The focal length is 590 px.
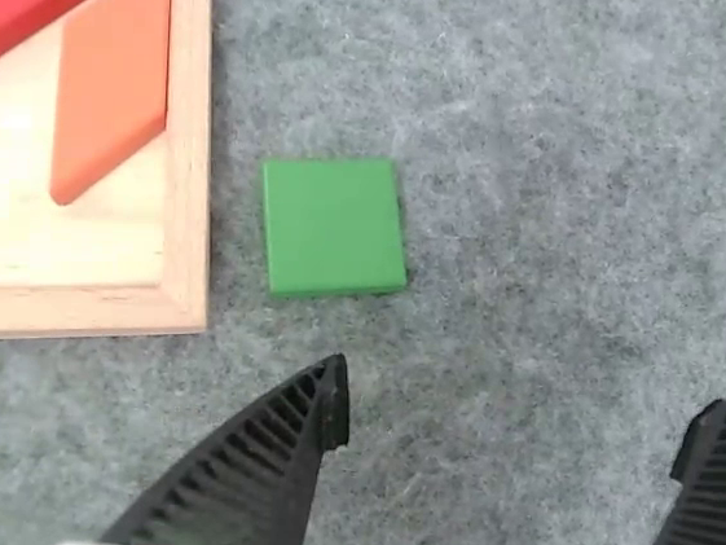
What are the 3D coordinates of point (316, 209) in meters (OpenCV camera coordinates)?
(-0.012, -0.017, 0.156)

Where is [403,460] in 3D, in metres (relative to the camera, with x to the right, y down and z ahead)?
(0.010, 0.048, 0.152)

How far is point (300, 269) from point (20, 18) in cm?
9.6

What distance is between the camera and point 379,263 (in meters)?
0.15

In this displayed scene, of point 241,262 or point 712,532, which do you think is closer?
point 712,532

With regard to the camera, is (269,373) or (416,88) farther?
(416,88)

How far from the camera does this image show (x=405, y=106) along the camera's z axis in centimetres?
17.6

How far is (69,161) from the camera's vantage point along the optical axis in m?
0.15

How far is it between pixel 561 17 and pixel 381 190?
0.09 m

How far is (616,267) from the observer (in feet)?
0.59

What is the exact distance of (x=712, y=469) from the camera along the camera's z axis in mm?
102

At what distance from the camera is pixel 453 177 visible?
0.571 ft

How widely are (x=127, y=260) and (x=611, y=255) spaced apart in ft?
0.45

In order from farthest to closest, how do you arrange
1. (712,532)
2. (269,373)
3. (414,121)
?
(414,121) > (269,373) > (712,532)

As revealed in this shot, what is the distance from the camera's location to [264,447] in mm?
101

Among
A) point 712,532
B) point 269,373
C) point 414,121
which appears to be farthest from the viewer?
point 414,121

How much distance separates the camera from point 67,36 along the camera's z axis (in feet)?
0.50

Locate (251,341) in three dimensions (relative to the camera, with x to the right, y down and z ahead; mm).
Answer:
(-29, 18, 151)

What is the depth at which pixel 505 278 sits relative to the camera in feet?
0.56

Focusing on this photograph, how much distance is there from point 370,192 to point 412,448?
0.226 feet

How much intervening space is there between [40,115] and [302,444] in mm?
112

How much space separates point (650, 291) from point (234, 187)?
127mm

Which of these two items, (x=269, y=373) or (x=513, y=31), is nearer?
(x=269, y=373)
